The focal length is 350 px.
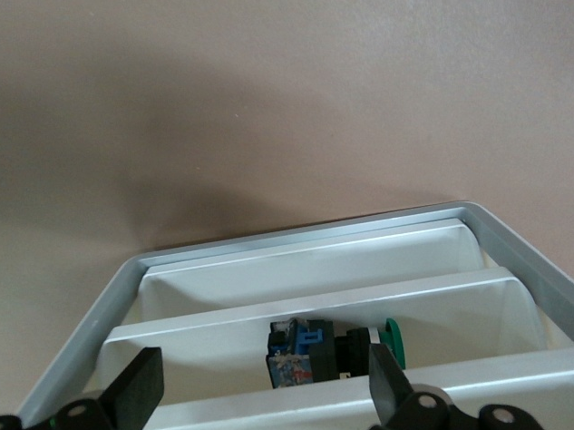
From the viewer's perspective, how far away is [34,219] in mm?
282

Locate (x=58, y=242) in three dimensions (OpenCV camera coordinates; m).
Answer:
(-0.191, 0.023, 0.292)

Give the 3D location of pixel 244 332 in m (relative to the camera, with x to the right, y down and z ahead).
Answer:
(-0.026, 0.071, 0.212)

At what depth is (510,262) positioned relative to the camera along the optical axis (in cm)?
20.7

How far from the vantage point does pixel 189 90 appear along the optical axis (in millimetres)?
236

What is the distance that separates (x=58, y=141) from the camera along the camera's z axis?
9.95 inches

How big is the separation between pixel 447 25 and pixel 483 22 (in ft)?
0.07

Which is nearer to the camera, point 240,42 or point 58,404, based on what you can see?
point 58,404

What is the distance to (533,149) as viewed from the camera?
0.831 feet

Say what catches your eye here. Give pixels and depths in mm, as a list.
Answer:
- green-capped button [336,353]: 191 mm

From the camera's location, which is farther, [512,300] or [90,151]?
[90,151]

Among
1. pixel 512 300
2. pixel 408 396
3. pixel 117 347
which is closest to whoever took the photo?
pixel 408 396

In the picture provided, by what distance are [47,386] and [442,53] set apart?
0.30 metres

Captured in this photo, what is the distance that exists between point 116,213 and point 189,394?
5.82 inches

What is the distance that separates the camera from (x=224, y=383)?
22.9 cm

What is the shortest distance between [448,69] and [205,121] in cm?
16.6

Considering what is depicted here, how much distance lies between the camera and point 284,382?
0.643 ft

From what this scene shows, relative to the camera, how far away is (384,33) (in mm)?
220
